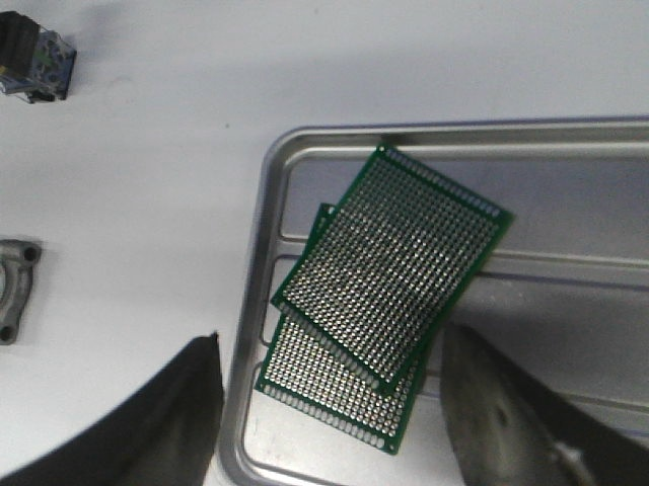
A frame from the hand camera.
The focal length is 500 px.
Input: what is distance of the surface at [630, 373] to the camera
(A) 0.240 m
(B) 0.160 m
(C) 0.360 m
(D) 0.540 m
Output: (B) 0.160 m
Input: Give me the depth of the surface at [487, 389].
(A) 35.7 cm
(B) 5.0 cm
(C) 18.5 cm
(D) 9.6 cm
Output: (D) 9.6 cm
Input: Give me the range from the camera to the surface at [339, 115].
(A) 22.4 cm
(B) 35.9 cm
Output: (A) 22.4 cm
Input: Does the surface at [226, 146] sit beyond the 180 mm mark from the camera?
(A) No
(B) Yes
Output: (B) Yes
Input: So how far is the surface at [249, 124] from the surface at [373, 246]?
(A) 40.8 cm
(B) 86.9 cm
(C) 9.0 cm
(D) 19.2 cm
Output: (C) 9.0 cm
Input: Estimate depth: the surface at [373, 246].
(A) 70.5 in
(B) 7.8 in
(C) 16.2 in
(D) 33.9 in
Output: (B) 7.8 in
